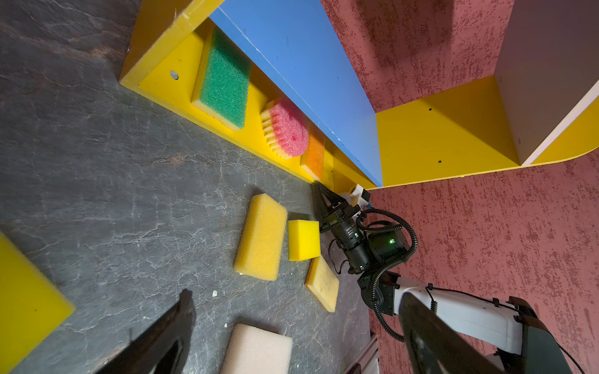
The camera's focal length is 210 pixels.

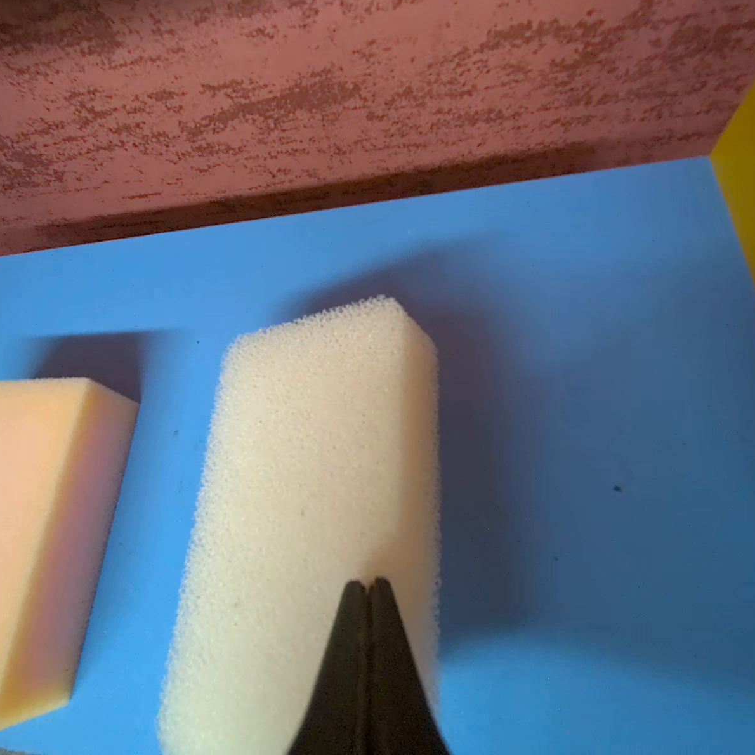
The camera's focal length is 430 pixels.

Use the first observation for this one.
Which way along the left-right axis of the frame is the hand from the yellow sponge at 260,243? right
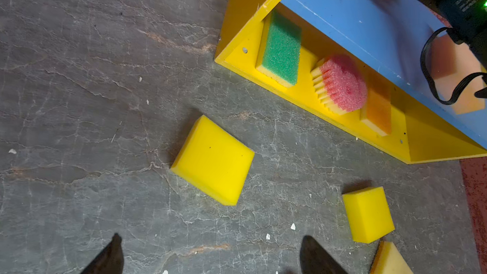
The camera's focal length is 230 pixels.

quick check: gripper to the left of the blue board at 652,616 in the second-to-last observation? yes
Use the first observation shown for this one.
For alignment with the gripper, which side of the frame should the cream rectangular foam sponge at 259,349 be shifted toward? right
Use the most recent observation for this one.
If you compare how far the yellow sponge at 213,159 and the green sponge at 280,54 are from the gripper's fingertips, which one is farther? the green sponge
